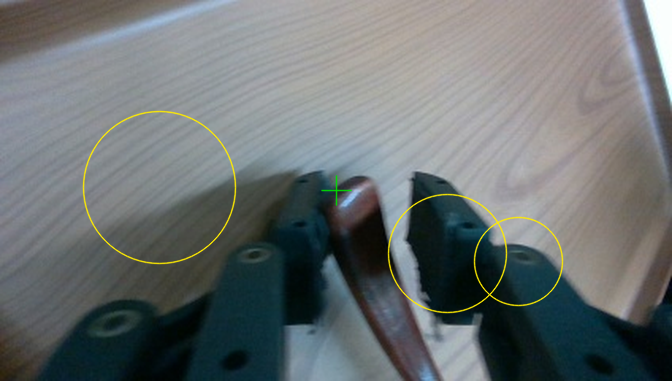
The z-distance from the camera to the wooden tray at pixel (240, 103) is 9.9 cm.
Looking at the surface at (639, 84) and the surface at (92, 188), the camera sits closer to the surface at (92, 188).
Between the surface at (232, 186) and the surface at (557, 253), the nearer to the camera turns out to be the surface at (232, 186).
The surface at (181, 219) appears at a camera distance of 8.9 cm.
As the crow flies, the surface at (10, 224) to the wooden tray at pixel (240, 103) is 5.8 cm.
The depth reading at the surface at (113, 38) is 8.3 cm.
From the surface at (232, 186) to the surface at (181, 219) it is 1.6 cm.
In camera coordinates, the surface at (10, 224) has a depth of 7.1 cm.
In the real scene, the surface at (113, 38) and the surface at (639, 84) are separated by 33.7 cm, point to point.
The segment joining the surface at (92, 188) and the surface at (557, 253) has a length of 20.7 cm.
